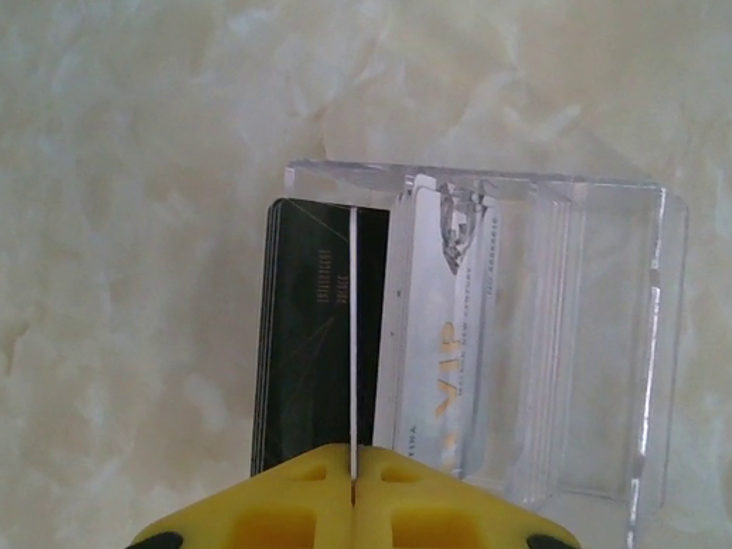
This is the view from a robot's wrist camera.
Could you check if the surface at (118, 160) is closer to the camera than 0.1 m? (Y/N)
N
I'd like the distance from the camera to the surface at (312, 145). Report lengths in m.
0.220 m
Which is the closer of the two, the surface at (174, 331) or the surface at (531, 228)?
the surface at (531, 228)
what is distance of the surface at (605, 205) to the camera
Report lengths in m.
0.192 m
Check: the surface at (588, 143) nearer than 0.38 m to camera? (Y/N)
Y
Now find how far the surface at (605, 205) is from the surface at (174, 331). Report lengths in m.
0.176 m
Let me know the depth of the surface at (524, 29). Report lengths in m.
0.200 m
